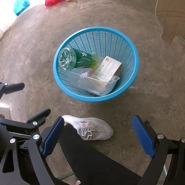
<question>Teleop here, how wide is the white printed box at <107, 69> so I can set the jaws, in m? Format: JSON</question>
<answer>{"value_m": 0.081}</answer>
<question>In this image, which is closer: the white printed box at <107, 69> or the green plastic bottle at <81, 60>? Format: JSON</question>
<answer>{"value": "green plastic bottle"}</answer>
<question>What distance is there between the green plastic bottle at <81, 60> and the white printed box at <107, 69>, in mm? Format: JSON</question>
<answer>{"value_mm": 110}</answer>
